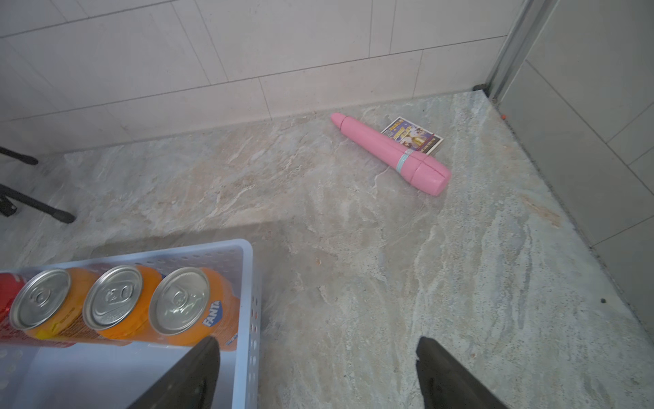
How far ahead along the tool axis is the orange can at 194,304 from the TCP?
8.6 centimetres forward.
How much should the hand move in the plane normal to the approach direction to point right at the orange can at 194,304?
Go 10.9 centimetres left and 6.7 centimetres down.
